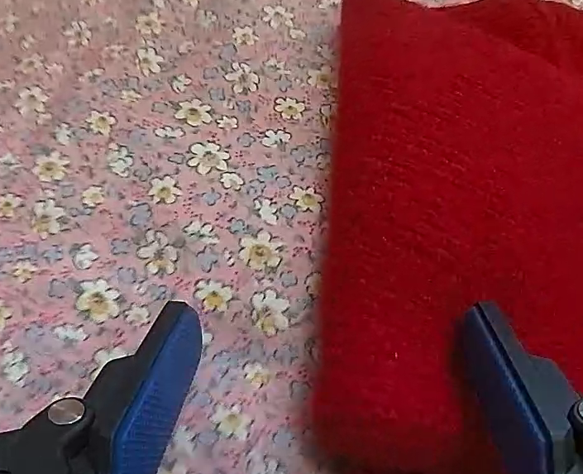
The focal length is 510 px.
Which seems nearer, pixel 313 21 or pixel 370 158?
pixel 370 158

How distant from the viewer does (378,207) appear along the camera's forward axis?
0.399 ft

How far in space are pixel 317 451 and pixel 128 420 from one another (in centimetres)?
5.4

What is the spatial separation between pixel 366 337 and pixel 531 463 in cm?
4.6

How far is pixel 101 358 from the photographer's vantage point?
0.119 m

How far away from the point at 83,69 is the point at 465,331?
0.466 feet

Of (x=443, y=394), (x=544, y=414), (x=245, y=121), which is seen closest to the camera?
(x=544, y=414)

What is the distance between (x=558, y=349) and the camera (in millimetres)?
108

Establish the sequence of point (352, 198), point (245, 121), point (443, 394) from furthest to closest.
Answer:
point (245, 121) → point (352, 198) → point (443, 394)

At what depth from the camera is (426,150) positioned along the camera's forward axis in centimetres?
12.8

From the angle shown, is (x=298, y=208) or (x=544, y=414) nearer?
(x=544, y=414)

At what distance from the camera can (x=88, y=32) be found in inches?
6.41

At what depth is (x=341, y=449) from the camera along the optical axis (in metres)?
0.103

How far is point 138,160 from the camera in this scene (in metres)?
0.144

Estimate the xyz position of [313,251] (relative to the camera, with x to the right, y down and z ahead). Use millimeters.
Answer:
(6, 4, 139)

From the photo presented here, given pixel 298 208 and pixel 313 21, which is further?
pixel 313 21

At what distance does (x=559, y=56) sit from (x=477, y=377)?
0.438ft

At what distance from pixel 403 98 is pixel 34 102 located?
0.117m

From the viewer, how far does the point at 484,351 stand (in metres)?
0.096

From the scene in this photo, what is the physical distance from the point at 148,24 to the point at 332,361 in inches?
5.24

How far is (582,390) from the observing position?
0.339ft

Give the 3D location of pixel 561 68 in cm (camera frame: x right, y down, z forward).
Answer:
(10.0, -6.1, 16.3)

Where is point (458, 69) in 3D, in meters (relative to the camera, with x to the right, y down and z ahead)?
(0.050, -0.050, 0.141)
